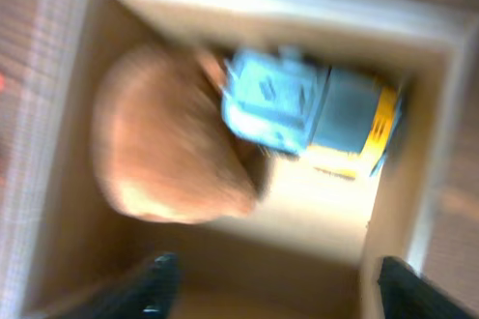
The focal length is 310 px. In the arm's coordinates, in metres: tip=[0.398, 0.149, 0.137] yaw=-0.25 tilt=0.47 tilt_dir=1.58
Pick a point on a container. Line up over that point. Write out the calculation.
Container: at (281, 266)
Spot straight below the gripper: (301, 215)
Offset right in the picture ~ -0.015 m
Offset up in the picture ~ -0.040 m
Picture right, in the arm's axes = (cos(yaw), sin(yaw)) = (cos(-0.25), sin(-0.25)) = (0.969, -0.247)
Picture up, in the arm's axes = (-sin(yaw), cos(yaw)) = (0.247, 0.969)
Move = offset right * picture right + offset up * picture up = -0.015 * (0.969, -0.247) + (-0.040) * (0.247, 0.969) = (-0.024, -0.035) m
Target = tip + move = (0.398, 0.149) + (-0.024, -0.035) = (0.374, 0.114) m
Distance to move = sqrt((-0.024)**2 + (-0.035)**2) = 0.042 m
Lined up before the move (within 0.02 m)? 0.042 >= 0.02, so no
